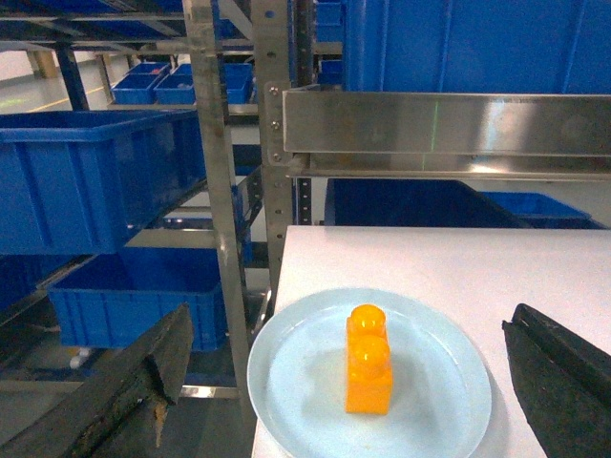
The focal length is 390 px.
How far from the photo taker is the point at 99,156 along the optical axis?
1.618ft

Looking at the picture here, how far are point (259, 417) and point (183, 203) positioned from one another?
642 millimetres

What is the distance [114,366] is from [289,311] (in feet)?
0.911

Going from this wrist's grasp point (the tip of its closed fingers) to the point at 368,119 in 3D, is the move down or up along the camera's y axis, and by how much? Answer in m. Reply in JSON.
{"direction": "up", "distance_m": 0.160}

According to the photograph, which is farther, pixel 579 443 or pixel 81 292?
pixel 81 292

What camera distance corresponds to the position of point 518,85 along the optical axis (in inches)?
16.62

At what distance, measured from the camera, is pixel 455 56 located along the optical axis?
411 mm

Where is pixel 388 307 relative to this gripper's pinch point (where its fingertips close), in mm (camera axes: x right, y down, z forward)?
(66, 43, 273)

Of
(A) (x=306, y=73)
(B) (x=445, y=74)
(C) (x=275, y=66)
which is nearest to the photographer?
(B) (x=445, y=74)

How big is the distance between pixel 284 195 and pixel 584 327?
0.445 metres

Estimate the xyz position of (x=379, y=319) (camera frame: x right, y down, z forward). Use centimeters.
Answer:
(5.1, 5.9, 28.7)

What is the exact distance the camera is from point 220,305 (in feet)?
3.096

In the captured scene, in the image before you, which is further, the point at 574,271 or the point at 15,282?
the point at 15,282

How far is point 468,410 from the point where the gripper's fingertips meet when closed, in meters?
0.226

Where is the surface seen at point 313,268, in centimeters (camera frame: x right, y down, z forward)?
(0.3, 3.2, 44.1)

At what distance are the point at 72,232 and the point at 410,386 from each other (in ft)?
1.568

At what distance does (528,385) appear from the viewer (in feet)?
0.308

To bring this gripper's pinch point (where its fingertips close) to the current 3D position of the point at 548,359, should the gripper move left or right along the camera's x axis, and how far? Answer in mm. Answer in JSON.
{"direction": "right", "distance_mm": 45}

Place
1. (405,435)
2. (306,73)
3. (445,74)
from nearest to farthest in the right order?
1. (405,435)
2. (445,74)
3. (306,73)

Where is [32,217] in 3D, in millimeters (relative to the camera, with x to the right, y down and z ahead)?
(-364, -31, 507)

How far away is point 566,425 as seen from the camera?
0.268ft

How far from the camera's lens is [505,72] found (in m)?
0.417

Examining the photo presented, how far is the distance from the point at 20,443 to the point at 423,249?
456 millimetres

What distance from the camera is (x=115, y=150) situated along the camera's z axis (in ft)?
1.698

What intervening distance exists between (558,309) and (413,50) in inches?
12.14

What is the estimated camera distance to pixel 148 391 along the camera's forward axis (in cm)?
7.9

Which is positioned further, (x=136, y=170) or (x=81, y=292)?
(x=81, y=292)
